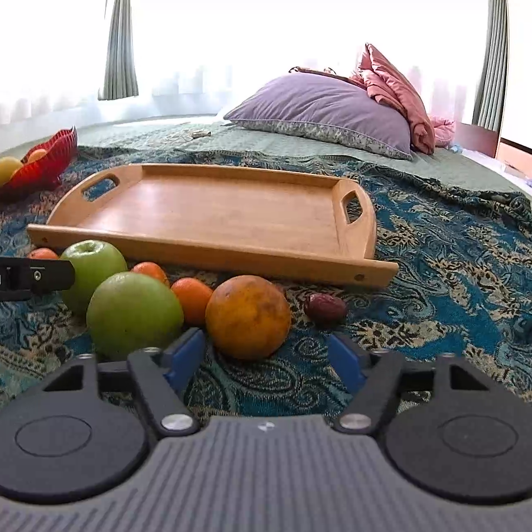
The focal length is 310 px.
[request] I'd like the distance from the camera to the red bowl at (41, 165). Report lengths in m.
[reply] 0.384 m
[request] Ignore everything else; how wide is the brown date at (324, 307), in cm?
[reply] 3.0 cm
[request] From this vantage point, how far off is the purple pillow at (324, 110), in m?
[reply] 0.890 m
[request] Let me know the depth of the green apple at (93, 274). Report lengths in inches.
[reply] 7.0 in
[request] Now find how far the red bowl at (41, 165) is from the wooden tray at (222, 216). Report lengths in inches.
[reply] 13.5 in
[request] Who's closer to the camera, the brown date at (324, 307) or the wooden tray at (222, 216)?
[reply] the brown date
